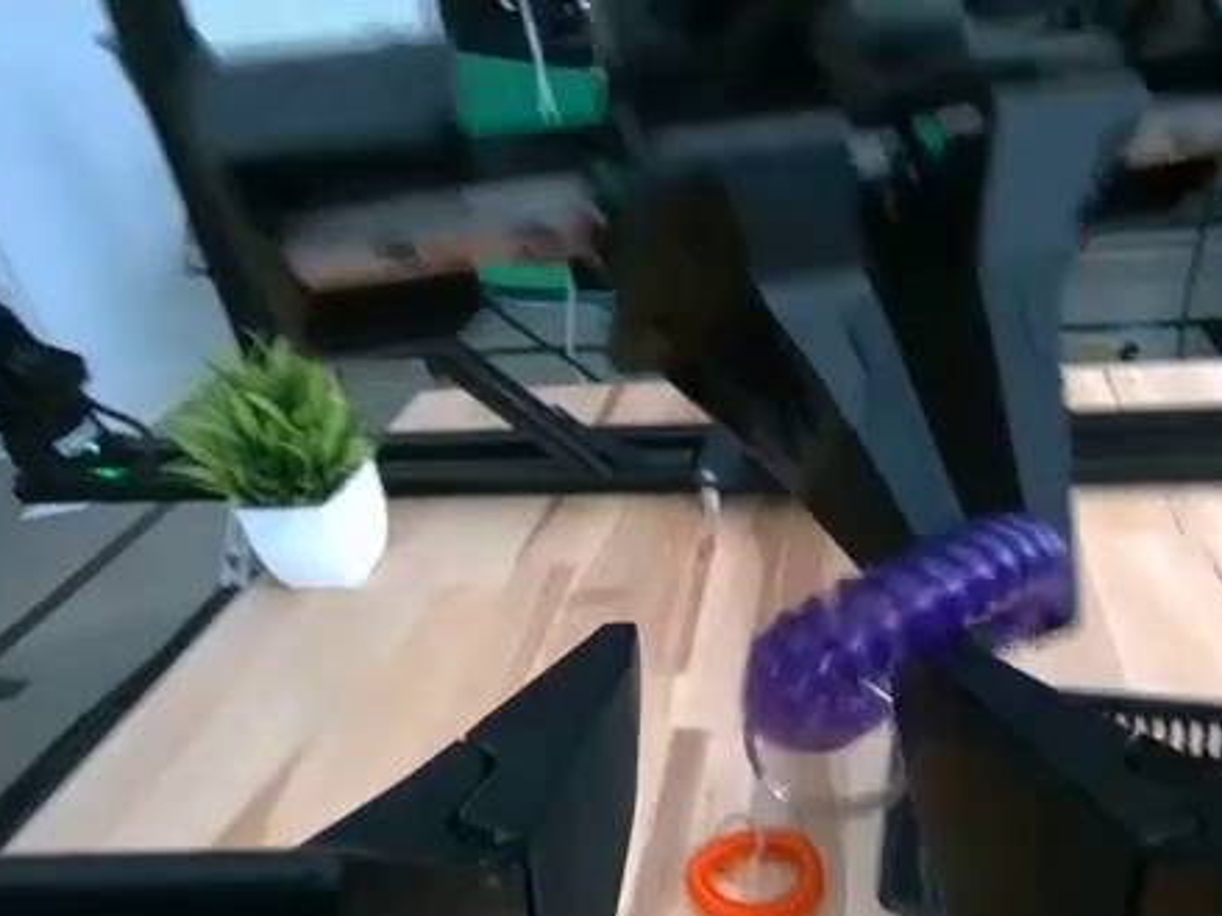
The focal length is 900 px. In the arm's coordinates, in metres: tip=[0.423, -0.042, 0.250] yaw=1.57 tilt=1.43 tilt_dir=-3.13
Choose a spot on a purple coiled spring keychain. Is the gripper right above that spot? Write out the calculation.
Purple coiled spring keychain: at (986, 580)
Where the gripper would land: below the picture
Error right in the picture ≈ 0.023 m
Error up in the picture ≈ -0.003 m
Picture right, in the arm's axes = (cos(yaw), sin(yaw)) = (cos(1.57), sin(1.57)) = (0.001, 1.000)
Picture up, in the arm's axes = (-sin(yaw), cos(yaw)) = (-1.000, 0.001)
Move = error right × picture right + error up × picture up = 0.023 × (0.001, 1.000) + (-0.003) × (-1.000, 0.001) = (0.003, 0.023) m
Goal = tip + move = (0.423, -0.042) + (0.003, 0.023) = (0.426, -0.019) m
Length of the move = √(0.003² + 0.023²) = 0.023 m
Lined up (within 0.02 m)? 0.023 ≥ 0.02, so no
